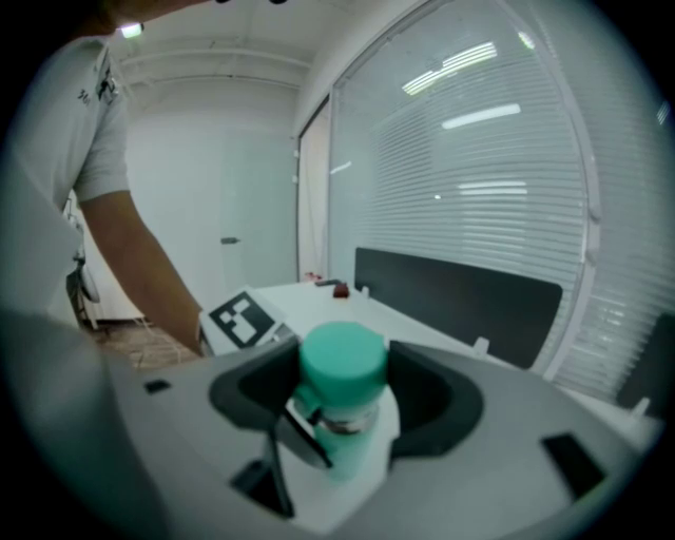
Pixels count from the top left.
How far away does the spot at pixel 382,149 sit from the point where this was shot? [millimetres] I'd say 651 millimetres.
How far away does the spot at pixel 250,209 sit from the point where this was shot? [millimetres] I'd say 1648 millimetres.
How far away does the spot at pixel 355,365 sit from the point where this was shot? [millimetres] I'd say 77 millimetres.
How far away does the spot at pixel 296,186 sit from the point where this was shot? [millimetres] I'd say 1860 millimetres.
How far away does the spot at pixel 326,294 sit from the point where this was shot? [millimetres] I'd say 837 millimetres.
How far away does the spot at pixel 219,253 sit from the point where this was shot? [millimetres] I'd say 1559 millimetres.
